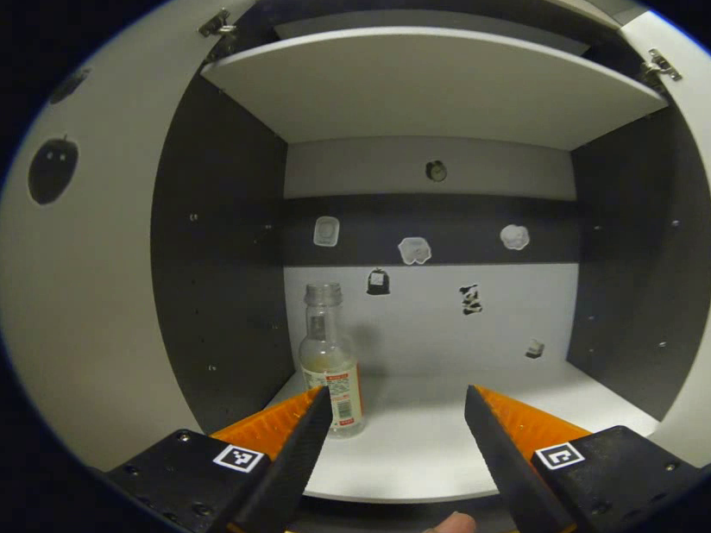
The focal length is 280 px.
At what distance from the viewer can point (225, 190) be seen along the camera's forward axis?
10.48 inches

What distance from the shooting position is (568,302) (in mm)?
353

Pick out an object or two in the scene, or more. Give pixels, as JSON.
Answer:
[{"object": "small clear bottle", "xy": [330, 368]}]

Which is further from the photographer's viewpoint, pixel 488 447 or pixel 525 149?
pixel 525 149

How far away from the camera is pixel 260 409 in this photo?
0.302m

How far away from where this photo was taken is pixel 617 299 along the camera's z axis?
0.244m

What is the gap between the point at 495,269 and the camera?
0.370 metres

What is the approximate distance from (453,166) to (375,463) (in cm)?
45.3

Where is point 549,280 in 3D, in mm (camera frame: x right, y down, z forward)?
(303, 25, 357)

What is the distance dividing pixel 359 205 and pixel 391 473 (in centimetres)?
38.8

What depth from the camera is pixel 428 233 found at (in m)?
0.383

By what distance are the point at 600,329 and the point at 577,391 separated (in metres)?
0.113

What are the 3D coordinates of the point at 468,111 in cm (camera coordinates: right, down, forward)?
(13.7, -23.2, 28.4)

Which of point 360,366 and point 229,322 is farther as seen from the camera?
point 360,366

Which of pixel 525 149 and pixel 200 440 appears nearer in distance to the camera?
pixel 200 440

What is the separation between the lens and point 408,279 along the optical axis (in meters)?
0.390

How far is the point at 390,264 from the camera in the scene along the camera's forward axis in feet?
1.288

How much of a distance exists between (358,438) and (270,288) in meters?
0.252
